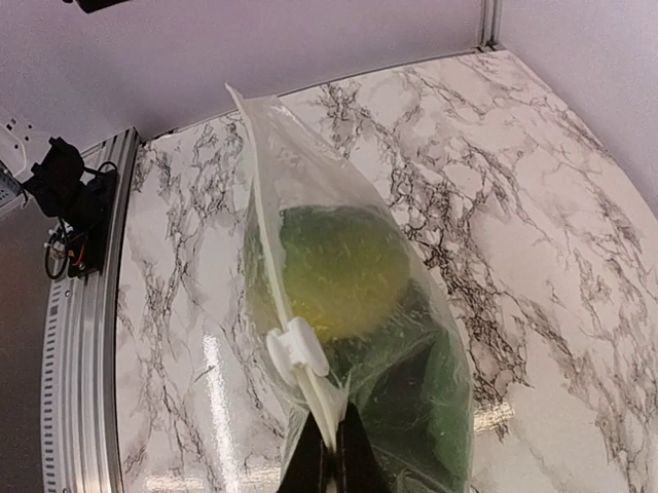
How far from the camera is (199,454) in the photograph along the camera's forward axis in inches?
11.40

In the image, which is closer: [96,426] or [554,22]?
[96,426]

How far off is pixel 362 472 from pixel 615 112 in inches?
21.62

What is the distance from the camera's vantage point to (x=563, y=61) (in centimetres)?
41.8

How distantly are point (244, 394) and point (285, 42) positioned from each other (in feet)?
1.75

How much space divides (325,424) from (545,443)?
28.8cm

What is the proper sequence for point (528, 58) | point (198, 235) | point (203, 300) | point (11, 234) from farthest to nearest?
1. point (11, 234)
2. point (528, 58)
3. point (198, 235)
4. point (203, 300)

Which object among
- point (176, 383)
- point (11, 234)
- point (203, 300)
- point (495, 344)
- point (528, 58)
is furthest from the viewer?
point (11, 234)

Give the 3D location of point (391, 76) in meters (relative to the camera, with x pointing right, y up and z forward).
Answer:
(0.115, 0.273, 0.527)

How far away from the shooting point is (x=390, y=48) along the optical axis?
1.877 feet

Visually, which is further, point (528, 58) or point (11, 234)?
point (11, 234)

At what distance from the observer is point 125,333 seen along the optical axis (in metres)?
0.37

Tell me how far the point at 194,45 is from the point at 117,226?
319 mm

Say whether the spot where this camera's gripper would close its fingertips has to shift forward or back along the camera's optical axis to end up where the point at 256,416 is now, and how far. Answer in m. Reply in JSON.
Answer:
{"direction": "forward", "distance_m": 0.209}

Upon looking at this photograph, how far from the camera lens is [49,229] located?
0.51 meters

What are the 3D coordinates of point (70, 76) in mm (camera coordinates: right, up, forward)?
(-451, 302, 480)

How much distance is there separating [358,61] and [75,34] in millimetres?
504

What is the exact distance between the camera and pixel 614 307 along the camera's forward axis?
281 mm

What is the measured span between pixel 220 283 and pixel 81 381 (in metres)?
0.23

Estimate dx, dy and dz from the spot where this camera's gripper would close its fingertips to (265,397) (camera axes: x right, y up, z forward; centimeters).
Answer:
(-5.3, -9.3, 21.8)

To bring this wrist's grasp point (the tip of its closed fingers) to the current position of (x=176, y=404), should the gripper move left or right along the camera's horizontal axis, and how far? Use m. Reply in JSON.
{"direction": "left", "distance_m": 0.150}

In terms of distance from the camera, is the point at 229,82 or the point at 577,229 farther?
the point at 229,82

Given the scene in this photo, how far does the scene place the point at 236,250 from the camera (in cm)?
40.4

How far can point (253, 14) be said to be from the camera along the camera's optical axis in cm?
48.1

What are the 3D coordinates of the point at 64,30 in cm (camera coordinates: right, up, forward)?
(-42.5, 35.5, 40.6)

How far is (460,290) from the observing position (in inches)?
13.02

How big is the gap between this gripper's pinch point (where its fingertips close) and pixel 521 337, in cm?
27.8
